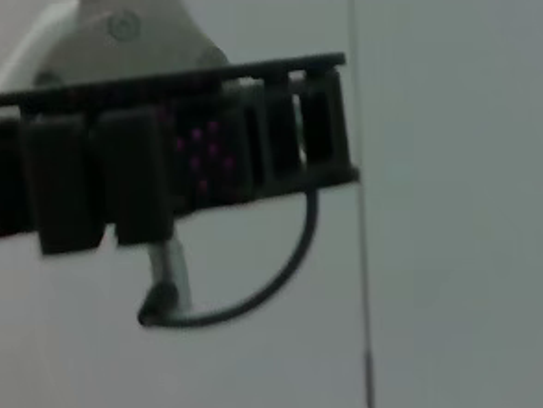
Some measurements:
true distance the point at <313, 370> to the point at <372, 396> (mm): 48
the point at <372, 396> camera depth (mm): 817
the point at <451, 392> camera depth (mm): 816
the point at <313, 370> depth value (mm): 816
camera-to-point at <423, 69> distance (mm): 811
